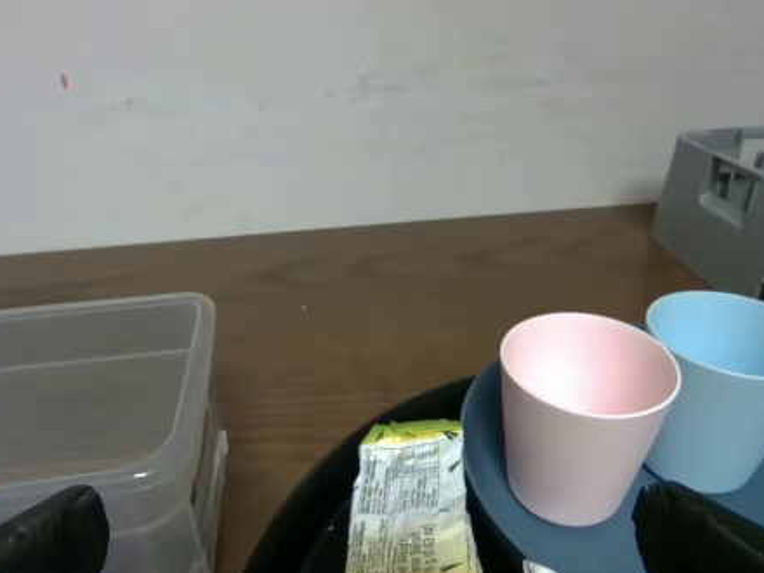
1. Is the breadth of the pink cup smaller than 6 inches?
Yes.
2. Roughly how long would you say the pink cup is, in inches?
3.9 inches.
